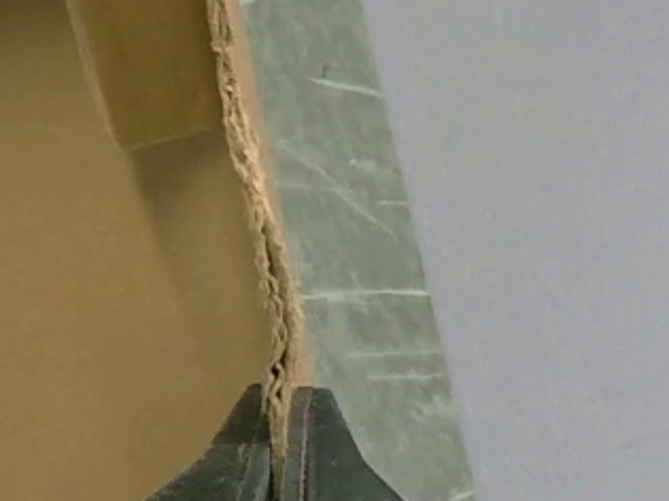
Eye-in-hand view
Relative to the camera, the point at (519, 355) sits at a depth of 65 centimeters.
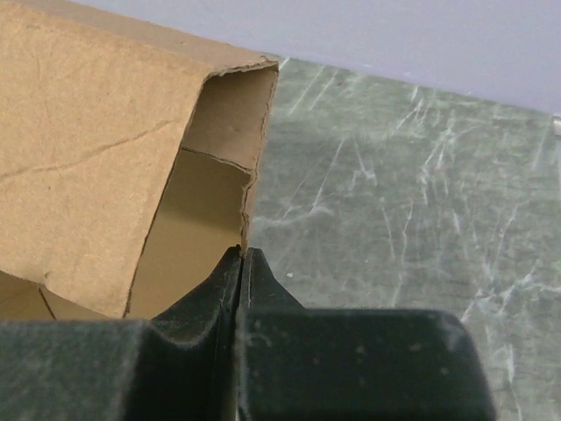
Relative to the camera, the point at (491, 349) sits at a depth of 35 centimeters.
